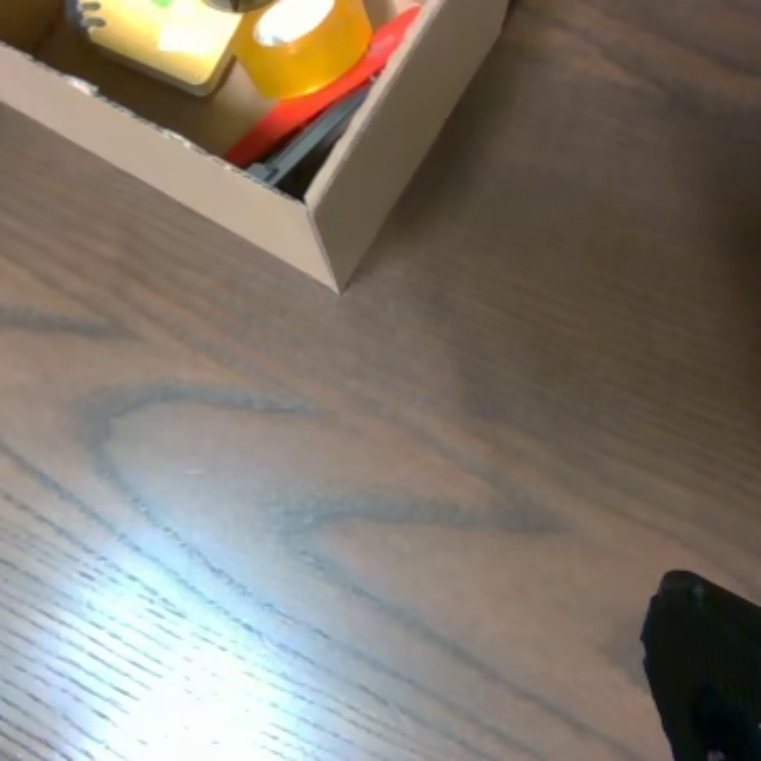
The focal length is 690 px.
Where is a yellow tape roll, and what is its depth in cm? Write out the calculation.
Location: (305, 34)
Edges: (235, 49), (366, 49)
Apparent span = 366 − 235 = 131 px
Actual span ≈ 5.2 cm
Distance = focal length × actual span ÷ apparent span = 690 × 5.2 ÷ 131 = 27.4 cm
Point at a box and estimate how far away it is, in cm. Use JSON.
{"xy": [316, 229], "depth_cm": 20.4}
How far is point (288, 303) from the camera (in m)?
0.29
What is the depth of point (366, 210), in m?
0.25
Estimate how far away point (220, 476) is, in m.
0.29
